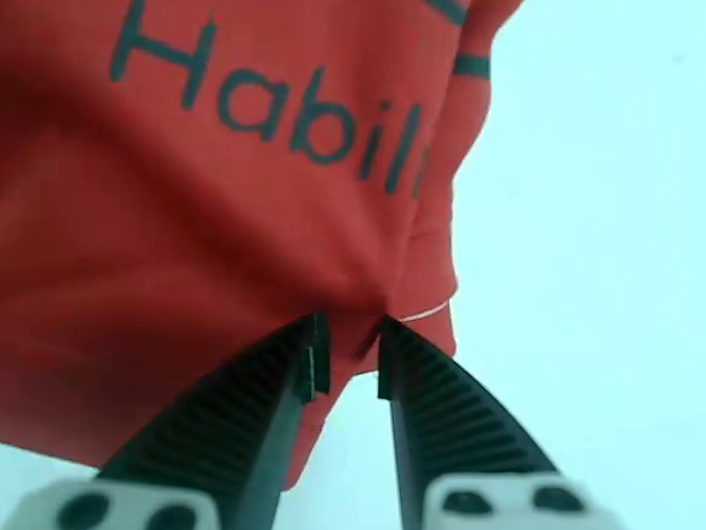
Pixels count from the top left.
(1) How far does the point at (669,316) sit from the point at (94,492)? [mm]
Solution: 197
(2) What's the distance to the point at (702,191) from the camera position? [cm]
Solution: 18.7
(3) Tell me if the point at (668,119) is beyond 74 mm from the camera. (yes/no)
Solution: Yes.
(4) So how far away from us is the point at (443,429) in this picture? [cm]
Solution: 9.5
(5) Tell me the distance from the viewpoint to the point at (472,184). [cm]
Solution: 18.2
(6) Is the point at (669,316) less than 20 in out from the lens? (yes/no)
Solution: Yes.
